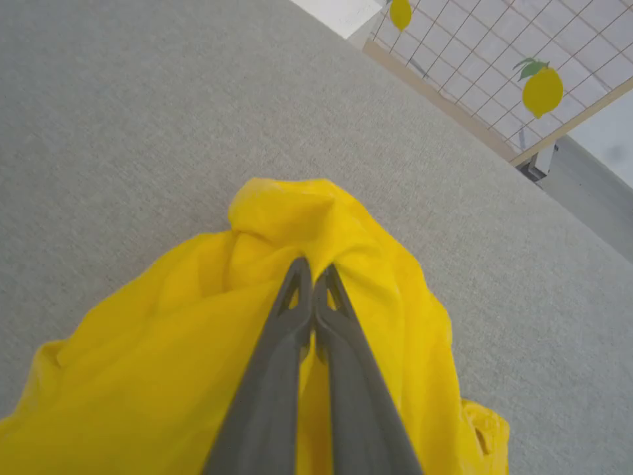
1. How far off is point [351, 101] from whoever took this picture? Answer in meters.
0.270 m.
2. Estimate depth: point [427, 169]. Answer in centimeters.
26.8 cm.
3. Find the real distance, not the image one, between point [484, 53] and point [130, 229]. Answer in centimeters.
76.6 cm.
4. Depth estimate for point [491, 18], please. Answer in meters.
0.618 m.
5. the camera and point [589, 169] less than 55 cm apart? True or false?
False.
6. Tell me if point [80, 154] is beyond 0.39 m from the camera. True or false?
False.
